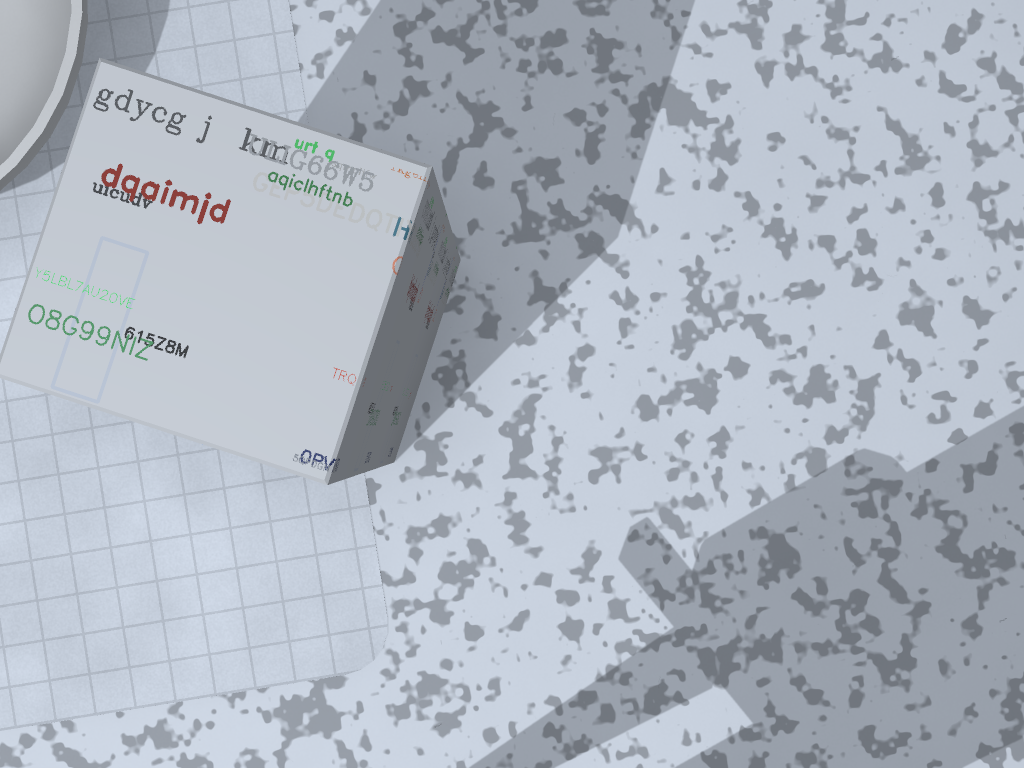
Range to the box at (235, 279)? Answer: 31.6 centimetres
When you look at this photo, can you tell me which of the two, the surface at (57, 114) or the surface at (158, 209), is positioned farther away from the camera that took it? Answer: the surface at (57, 114)
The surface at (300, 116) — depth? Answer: 50.3 centimetres
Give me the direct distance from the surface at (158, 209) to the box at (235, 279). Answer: 2.0 centimetres
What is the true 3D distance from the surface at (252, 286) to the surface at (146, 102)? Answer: 4.2 centimetres
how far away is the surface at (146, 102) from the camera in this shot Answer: 31.7 centimetres
